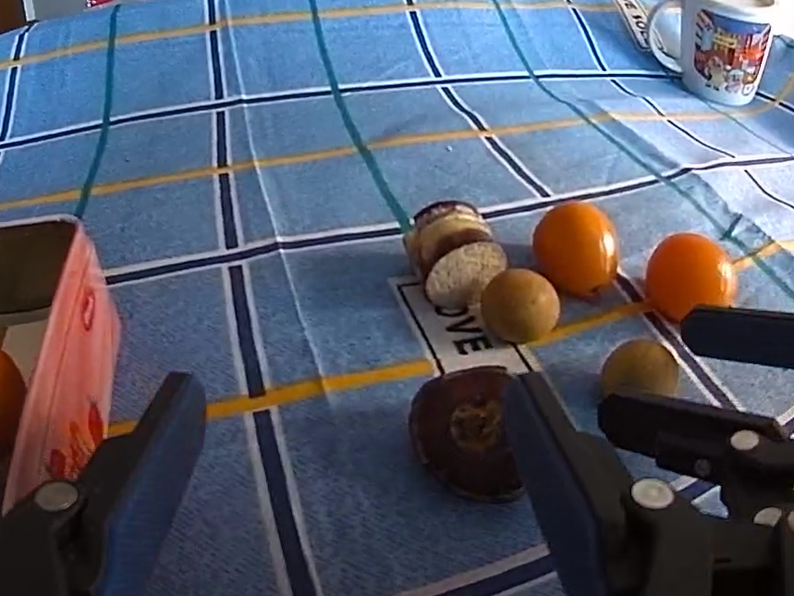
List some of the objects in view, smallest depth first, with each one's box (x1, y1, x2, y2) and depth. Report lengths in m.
1. dark brown round snack: [409, 366, 524, 503]; 0.145 m
2. orange fruit: [645, 233, 737, 323]; 0.190 m
3. reddish wrapped snack: [404, 201, 507, 309]; 0.195 m
4. orange fruit: [532, 201, 618, 299]; 0.205 m

